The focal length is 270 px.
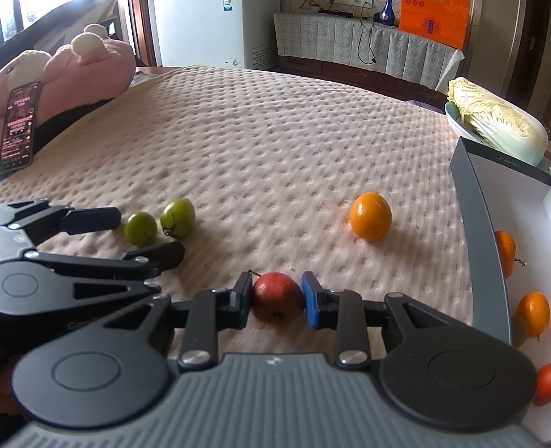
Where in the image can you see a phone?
(19, 126)

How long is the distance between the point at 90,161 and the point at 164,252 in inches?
8.75

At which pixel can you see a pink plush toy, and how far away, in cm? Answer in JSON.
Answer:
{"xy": [65, 75], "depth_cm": 30.7}

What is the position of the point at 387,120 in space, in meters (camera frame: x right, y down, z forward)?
(0.162, -0.148, 0.342)

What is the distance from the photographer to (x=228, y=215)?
219 mm

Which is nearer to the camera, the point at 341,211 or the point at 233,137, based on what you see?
the point at 341,211

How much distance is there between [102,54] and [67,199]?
0.30 metres

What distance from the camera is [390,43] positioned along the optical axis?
1.21 metres

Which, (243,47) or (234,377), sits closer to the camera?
(234,377)

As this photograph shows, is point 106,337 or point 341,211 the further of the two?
point 341,211

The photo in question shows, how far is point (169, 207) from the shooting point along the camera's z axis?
19.2cm

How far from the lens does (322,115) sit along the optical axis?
13.49 inches

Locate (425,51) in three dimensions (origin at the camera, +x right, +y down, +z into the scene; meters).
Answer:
(0.871, -0.988, 1.127)

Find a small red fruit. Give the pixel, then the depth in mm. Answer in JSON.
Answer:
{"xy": [277, 298], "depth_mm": 124}

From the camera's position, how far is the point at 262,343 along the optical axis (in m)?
0.15

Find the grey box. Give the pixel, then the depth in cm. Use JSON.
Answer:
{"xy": [476, 224], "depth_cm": 17.7}

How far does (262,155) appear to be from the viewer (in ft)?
0.92

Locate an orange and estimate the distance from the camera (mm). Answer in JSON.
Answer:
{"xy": [371, 216], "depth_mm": 184}

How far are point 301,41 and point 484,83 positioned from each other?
137.6 cm

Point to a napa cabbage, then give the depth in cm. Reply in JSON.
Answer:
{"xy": [495, 119], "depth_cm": 26.6}

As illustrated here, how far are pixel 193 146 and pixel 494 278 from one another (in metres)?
0.31

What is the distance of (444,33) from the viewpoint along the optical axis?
3.252 feet

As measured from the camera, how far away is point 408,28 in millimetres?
1113
